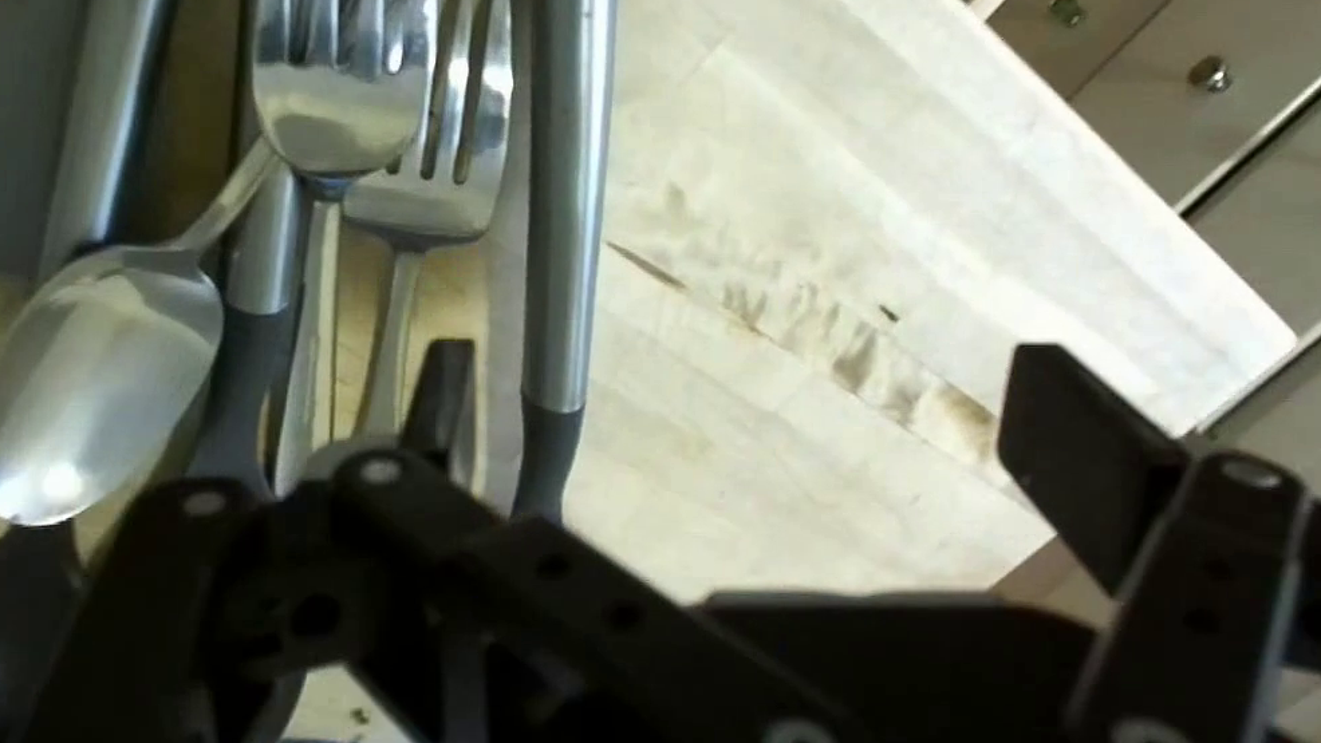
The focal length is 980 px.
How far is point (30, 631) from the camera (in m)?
0.335
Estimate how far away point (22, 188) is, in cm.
26.0
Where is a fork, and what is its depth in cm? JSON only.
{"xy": [343, 101], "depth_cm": 23.2}
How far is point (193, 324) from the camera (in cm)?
25.2
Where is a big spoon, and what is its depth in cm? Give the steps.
Position in the image: (105, 358)
Edge pixels: (51, 279), (206, 376)
Size in pixels = √((206 - 51)² + (376 - 279)²) = 183 px
Real size ≈ 4.6 cm
Distance = focal length × real size / size in pixels = 980 × 4.6 / 183 = 24.6 cm
